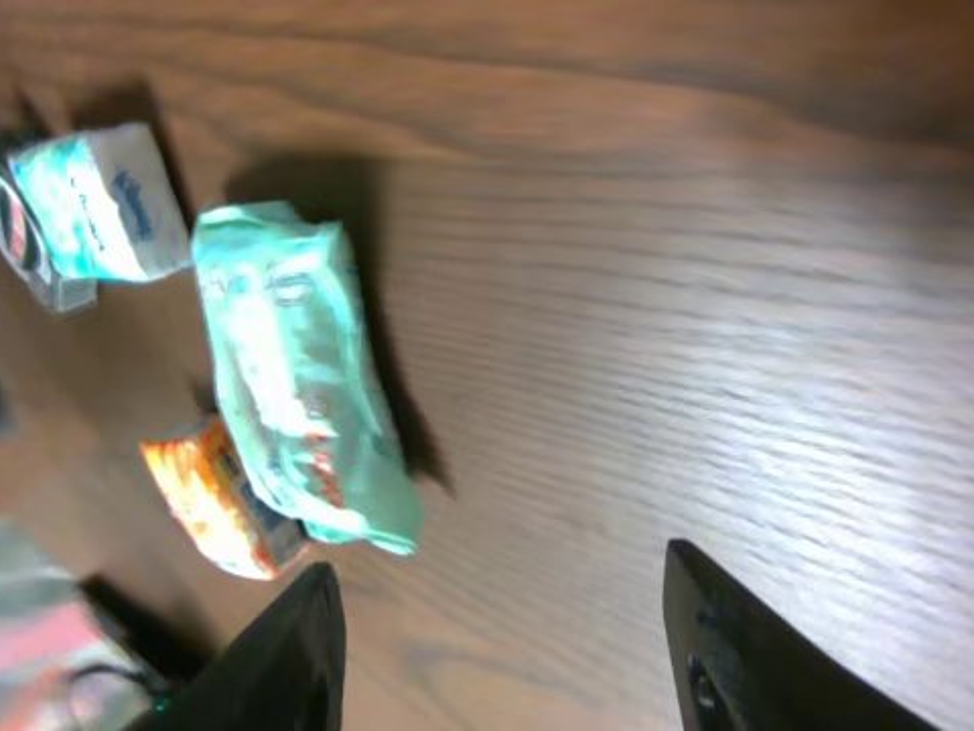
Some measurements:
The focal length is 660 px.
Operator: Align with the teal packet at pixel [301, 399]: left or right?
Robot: left
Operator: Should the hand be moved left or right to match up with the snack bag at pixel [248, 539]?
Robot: left
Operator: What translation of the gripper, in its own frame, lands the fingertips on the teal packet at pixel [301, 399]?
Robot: left: 55 mm, down: 21 mm and forward: 104 mm
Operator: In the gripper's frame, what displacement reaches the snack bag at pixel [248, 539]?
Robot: left: 101 mm, down: 113 mm and forward: 150 mm
